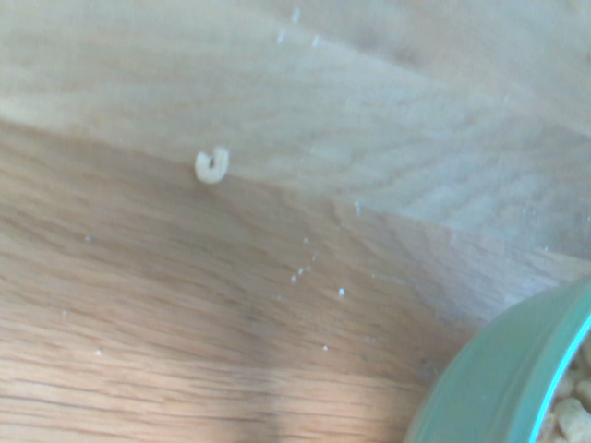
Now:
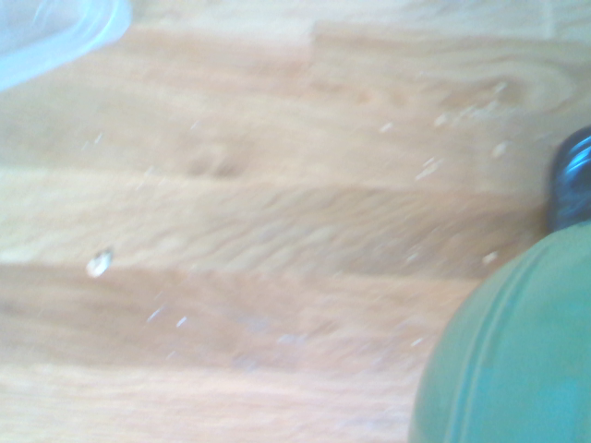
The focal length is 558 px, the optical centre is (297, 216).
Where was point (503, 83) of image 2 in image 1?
out of view
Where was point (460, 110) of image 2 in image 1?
out of view
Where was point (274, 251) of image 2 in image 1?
[467, 198]
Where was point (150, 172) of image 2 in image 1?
[298, 21]
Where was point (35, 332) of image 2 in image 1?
[72, 279]
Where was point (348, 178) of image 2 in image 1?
[554, 112]
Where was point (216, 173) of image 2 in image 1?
[395, 54]
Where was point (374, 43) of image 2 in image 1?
out of view
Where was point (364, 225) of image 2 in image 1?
[570, 184]
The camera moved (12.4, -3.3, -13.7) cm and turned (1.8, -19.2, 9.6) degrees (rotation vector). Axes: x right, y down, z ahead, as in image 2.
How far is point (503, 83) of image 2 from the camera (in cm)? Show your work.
Same point in image 1: out of view, so can't triangulate
Estimated depth ≈ 32.8 cm
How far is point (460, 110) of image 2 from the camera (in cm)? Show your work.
Same point in image 1: out of view, so can't triangulate
Estimated depth ≈ 32.2 cm
